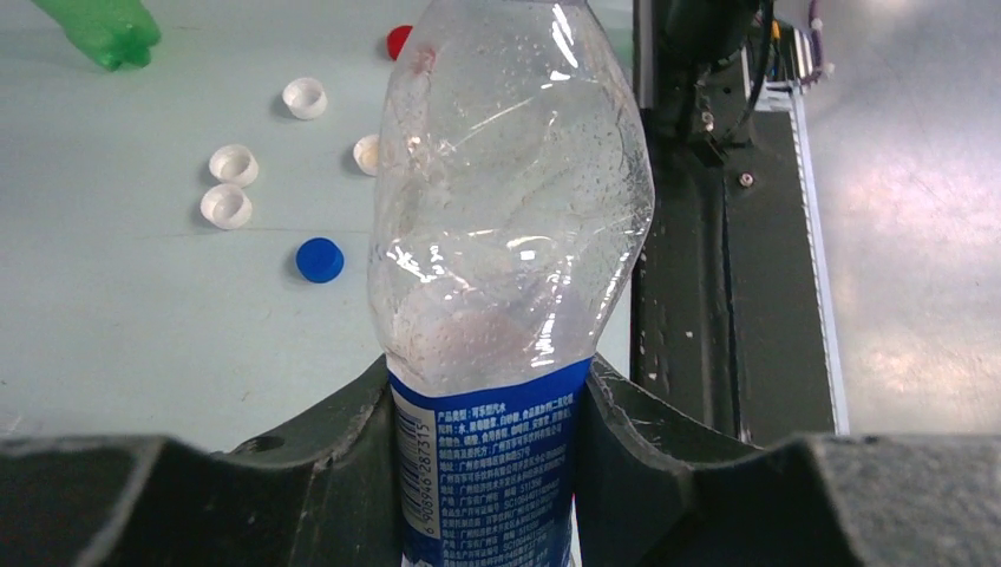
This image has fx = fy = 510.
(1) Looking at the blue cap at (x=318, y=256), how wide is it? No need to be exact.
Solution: 29 mm
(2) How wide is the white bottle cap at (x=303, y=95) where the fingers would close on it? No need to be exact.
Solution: 31 mm
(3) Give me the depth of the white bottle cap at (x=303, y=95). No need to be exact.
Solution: 405 mm
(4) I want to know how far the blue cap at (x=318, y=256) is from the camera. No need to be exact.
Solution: 348 mm
